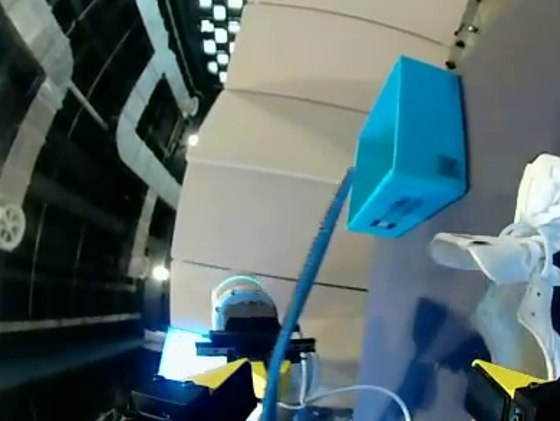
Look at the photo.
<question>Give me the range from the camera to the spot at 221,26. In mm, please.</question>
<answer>about 4630 millimetres</answer>
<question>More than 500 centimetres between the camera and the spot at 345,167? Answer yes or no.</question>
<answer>no</answer>
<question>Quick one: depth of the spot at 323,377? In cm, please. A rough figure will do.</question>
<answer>about 190 centimetres</answer>
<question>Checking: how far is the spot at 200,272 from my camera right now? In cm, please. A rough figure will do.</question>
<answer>about 203 centimetres</answer>
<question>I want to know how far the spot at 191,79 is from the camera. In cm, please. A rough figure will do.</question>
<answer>about 573 centimetres</answer>
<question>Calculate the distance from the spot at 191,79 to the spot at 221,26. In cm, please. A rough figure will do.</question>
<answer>about 142 centimetres</answer>
